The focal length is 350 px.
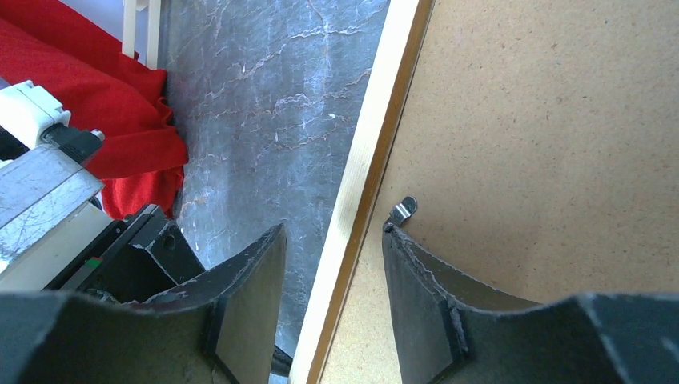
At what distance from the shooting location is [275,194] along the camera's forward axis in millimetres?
244

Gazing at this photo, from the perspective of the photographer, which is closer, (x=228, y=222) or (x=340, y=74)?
(x=340, y=74)

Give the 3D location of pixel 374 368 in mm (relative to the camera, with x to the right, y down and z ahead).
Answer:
(17, 82, 162)

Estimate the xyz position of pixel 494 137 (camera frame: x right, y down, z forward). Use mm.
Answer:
(55, -20, 121)

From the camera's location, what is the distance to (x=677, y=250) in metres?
0.087

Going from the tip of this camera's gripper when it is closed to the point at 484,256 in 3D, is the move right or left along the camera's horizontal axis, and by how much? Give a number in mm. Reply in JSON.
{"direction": "right", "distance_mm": 54}

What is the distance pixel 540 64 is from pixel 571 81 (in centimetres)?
1.1

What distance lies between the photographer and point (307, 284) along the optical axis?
0.711 ft

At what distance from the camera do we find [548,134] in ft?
0.356

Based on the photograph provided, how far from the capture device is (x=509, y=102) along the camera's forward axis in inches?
4.60

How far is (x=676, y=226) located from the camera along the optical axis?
0.286ft

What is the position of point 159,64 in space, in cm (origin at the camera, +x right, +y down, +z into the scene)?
(-23.7, -17.2, 45.7)

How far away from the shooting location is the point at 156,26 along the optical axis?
449mm

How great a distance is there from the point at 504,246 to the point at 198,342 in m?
0.101

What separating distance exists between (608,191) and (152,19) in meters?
0.519

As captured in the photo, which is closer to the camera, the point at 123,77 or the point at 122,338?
the point at 122,338

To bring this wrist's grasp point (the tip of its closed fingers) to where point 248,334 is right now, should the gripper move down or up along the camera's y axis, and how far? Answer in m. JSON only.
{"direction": "down", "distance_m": 0.018}

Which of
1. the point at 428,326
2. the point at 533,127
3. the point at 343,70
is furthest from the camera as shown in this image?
the point at 343,70

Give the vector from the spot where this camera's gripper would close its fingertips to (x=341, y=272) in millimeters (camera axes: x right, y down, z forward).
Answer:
(3, 22, 19)

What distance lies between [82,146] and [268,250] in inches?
3.46

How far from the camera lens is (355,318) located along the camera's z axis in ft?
0.559

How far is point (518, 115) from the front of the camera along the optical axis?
115 millimetres

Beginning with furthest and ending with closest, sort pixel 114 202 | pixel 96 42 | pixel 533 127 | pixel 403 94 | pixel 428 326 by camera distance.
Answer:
1. pixel 96 42
2. pixel 114 202
3. pixel 403 94
4. pixel 533 127
5. pixel 428 326

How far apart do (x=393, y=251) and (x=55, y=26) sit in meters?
0.506

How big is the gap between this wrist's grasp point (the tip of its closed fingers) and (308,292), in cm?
8.1

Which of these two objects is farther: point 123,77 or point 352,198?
point 123,77

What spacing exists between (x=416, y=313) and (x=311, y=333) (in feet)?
0.360
